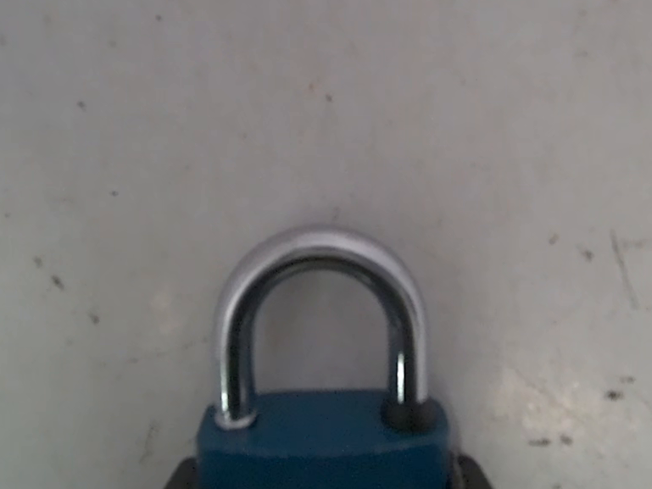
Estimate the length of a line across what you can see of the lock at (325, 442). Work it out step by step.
True size ≈ 3.5 cm
Edges: (197, 442), (448, 442)
Size in the image = 448 - 197 = 251 px
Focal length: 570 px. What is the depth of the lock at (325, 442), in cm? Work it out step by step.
Depth = focal length * true size / size in the image = 570 * 3.5 / 251 = 7.9 cm
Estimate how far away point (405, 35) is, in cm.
8.2
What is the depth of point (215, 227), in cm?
8.9
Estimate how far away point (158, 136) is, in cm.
8.6
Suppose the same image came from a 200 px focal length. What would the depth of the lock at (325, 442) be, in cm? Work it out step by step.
Depth = focal length * true size / size in the image = 200 * 3.5 / 251 = 2.8 cm
